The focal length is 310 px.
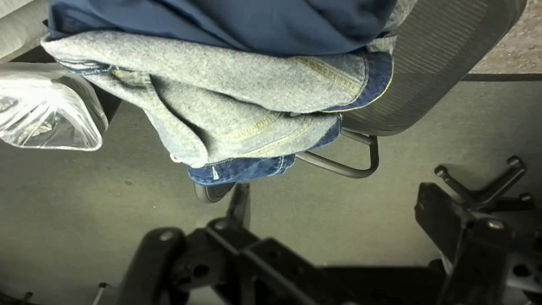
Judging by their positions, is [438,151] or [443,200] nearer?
[443,200]

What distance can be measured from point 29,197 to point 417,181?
2.589 meters

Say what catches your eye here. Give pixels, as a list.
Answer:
- dark mesh chair [436,64]
- clear plastic bag [55,110]
- denim jacket [203,84]

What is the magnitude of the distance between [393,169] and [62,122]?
5.074ft

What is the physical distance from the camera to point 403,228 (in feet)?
6.958

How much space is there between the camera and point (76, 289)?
10.840ft

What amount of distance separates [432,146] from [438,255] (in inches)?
44.95

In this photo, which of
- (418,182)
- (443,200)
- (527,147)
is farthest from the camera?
(418,182)

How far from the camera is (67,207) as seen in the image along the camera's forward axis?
225.0 centimetres

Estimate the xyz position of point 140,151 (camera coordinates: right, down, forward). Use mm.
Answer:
(-756, -9, 1792)

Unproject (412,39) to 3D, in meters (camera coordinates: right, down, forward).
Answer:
(0.364, -0.296, 0.807)

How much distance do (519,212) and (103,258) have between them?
124.31 inches

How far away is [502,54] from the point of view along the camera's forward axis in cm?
122.3

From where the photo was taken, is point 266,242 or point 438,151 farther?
point 438,151

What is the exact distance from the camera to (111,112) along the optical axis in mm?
1162

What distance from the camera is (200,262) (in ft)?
0.370

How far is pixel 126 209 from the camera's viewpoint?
221.7 cm

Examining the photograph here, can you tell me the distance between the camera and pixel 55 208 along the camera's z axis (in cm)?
228.1
